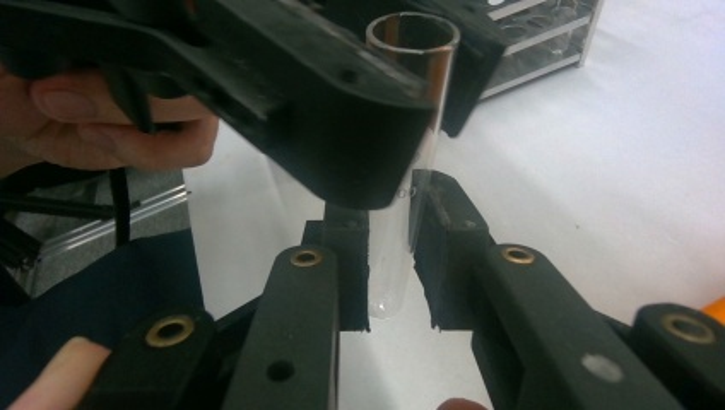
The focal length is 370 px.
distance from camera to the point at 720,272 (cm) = 18.1
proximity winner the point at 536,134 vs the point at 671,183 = point at 671,183
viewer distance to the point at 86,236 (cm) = 118.7
